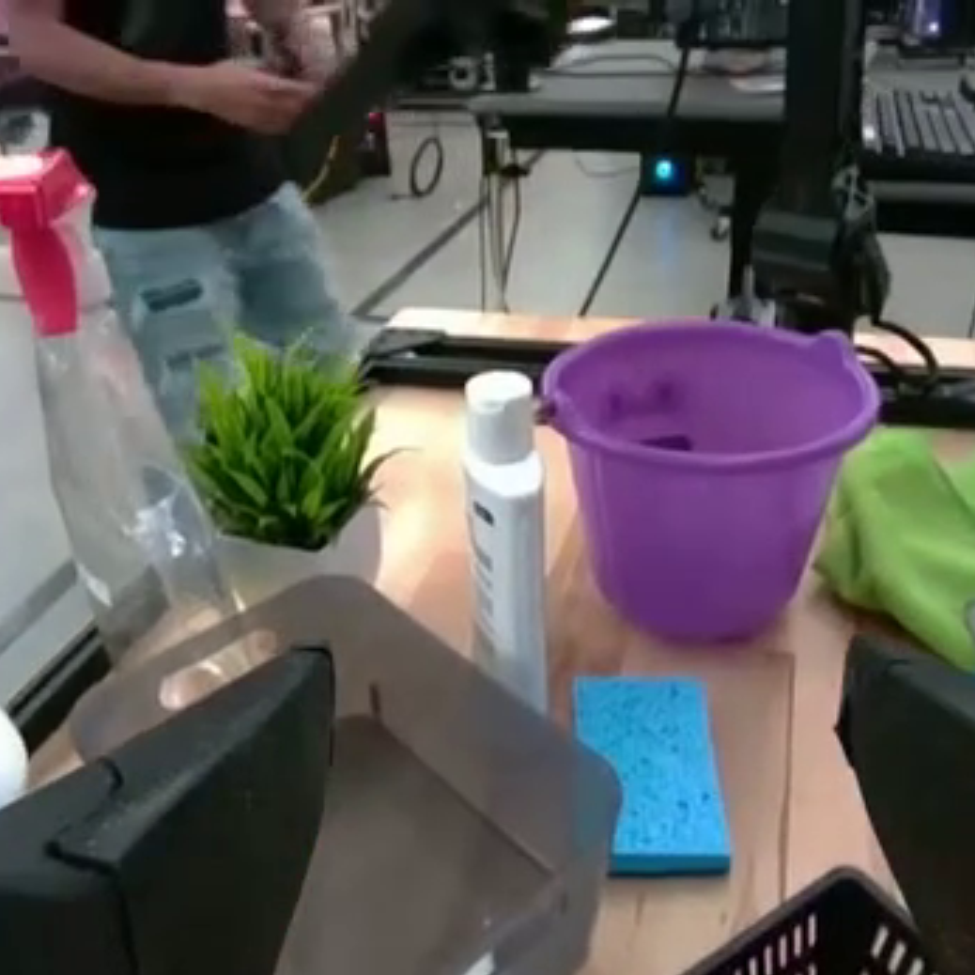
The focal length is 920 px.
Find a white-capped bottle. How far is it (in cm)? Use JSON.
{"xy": [500, 460], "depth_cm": 36.2}
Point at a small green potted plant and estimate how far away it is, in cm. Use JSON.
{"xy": [283, 463], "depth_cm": 44.8}
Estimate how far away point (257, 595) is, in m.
0.457
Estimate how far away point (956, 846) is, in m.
0.084
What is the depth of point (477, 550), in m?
0.385
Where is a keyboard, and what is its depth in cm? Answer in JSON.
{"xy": [920, 150], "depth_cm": 103.4}
